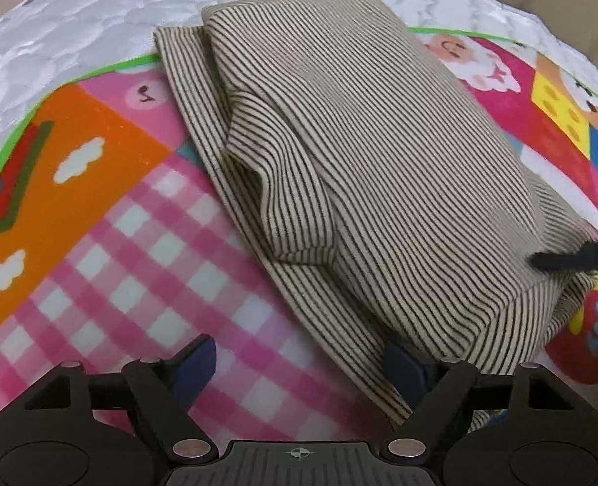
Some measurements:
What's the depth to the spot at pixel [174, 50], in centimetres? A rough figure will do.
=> 23 cm
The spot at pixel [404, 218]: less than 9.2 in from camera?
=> yes
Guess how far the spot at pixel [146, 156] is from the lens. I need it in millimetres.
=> 198 mm
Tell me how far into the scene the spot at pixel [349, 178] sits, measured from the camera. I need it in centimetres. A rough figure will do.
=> 19 cm
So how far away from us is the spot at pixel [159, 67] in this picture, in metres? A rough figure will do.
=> 0.24 m
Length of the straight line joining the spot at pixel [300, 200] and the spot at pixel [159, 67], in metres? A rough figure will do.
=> 0.16 m
